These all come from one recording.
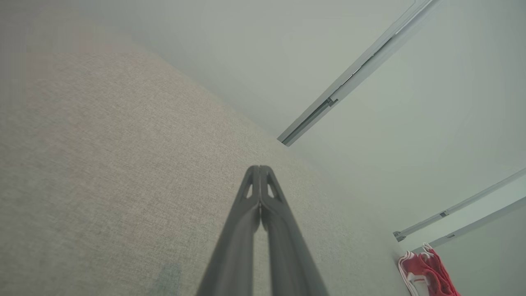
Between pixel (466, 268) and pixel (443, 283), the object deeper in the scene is pixel (466, 268).
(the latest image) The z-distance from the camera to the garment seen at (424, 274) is 0.408 m.
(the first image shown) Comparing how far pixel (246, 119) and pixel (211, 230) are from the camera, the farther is pixel (246, 119).
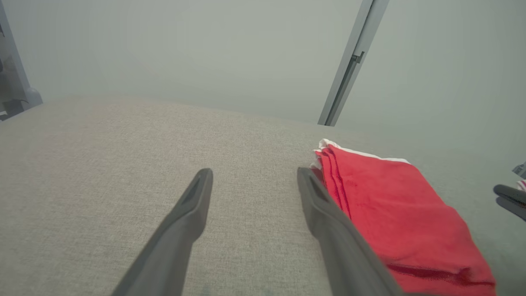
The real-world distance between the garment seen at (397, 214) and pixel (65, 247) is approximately 0.283 m.
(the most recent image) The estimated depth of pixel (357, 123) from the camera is 0.799 m.
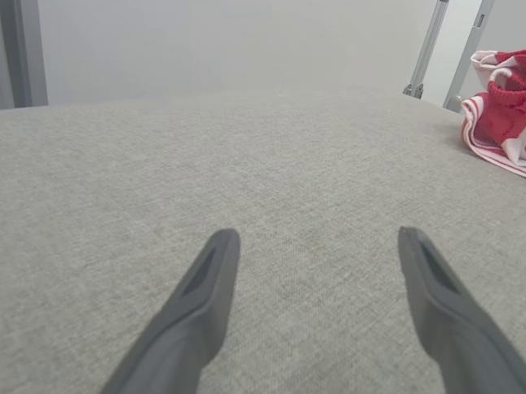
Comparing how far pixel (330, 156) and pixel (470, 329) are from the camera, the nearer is pixel (470, 329).
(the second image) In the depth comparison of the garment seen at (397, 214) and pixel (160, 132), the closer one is the garment seen at (397, 214).
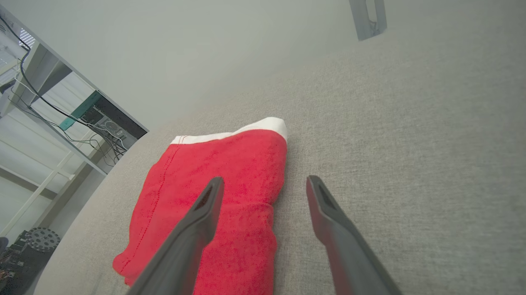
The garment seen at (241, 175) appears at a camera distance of 0.160 m.
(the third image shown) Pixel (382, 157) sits 0.262 m from the camera.
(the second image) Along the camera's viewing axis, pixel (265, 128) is 0.385 m out.
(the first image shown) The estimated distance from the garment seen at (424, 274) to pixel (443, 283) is 0.034 m.
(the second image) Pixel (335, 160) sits 0.245 m from the camera.
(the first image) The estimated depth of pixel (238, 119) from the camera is 0.405 m.
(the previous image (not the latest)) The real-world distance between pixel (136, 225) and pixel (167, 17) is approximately 0.516 m.
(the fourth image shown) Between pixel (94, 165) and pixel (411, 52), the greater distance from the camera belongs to pixel (94, 165).
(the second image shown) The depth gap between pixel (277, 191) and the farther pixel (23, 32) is 0.266 m.
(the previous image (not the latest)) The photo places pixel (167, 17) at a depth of 0.596 m.
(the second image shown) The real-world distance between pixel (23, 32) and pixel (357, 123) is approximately 1.058 m.
